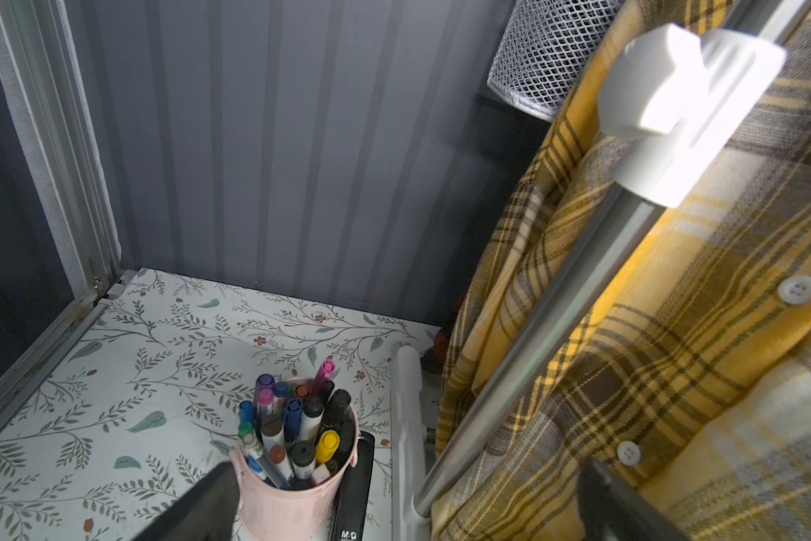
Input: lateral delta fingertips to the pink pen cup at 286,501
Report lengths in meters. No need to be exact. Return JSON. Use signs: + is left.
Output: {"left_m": 0.09}
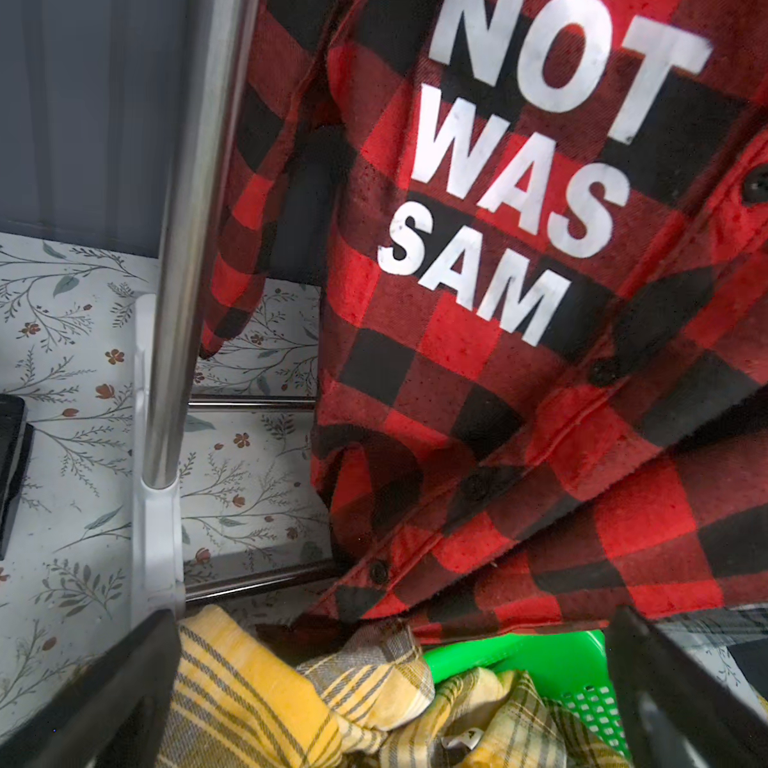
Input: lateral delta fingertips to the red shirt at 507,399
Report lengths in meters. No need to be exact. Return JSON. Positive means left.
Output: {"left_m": -0.07}
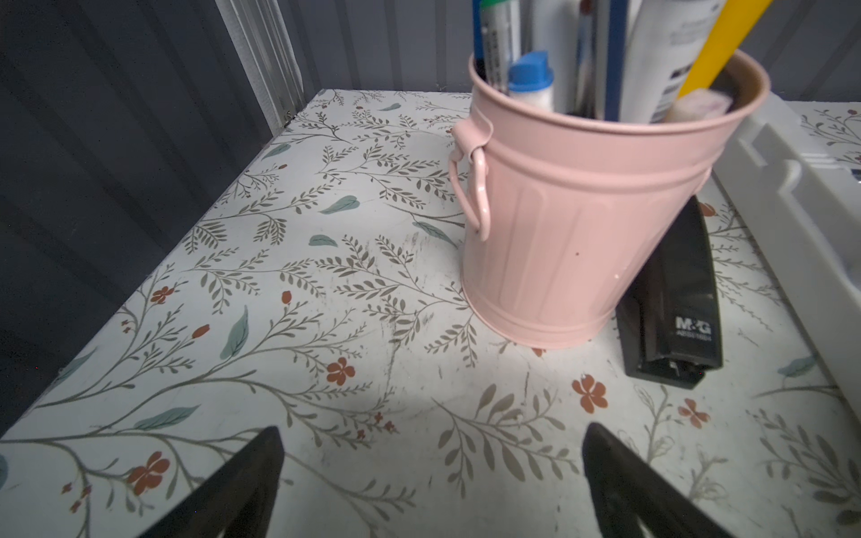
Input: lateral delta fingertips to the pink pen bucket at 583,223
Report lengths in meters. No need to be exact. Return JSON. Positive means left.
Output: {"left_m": -0.05}
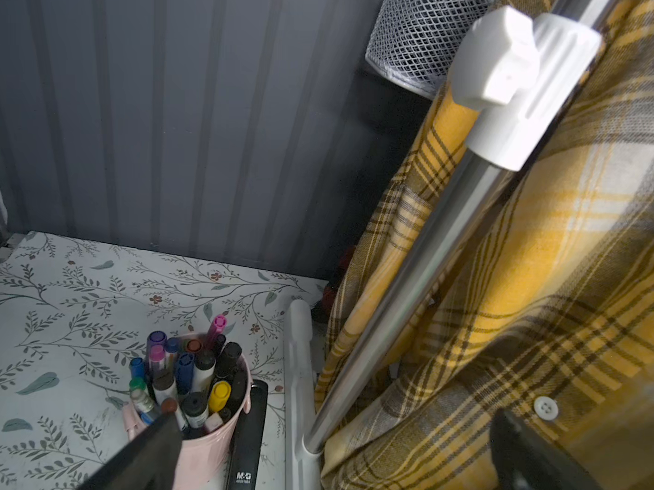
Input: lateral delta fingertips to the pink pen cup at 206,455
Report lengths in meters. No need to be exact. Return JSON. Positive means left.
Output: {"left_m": 0.11}
